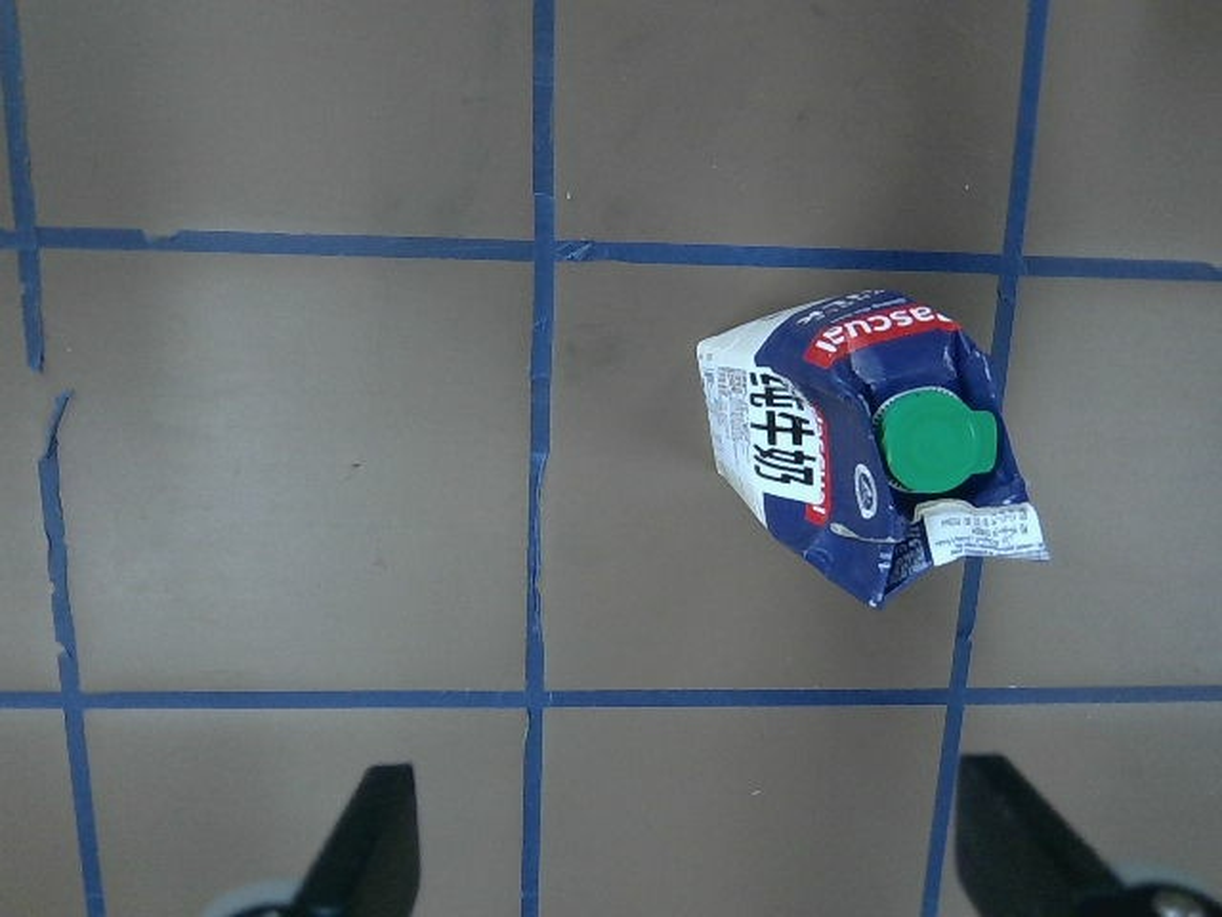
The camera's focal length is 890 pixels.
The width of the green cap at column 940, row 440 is 3 cm.
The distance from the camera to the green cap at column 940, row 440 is 27 cm.
